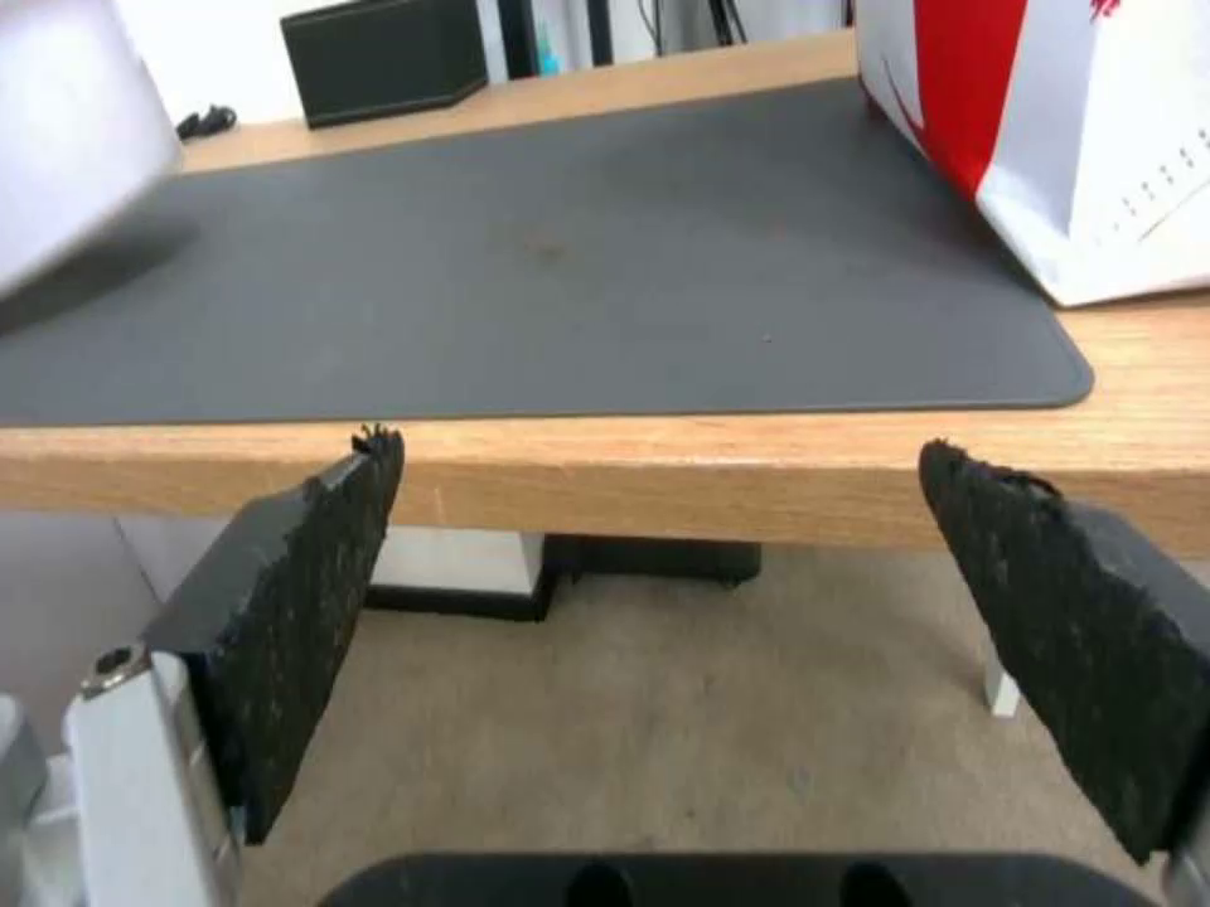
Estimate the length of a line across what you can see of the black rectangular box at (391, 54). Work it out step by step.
Actual span ≈ 22.7 cm
Edges: (294, 71), (480, 40)
Span in the image = √((480 − 294)² + (71 − 40)²) = 189 px
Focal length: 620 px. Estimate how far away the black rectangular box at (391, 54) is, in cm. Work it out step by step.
Distance from the camera = focal length × actual span / span in the image = 620 × 22.7 / 189 = 74.5 cm
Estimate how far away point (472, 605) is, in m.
1.282
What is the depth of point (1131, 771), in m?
0.077
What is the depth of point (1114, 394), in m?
0.192
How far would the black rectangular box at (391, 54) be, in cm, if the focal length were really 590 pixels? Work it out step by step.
Distance from the camera = focal length × actual span / span in the image = 590 × 22.7 / 189 = 70.9 cm
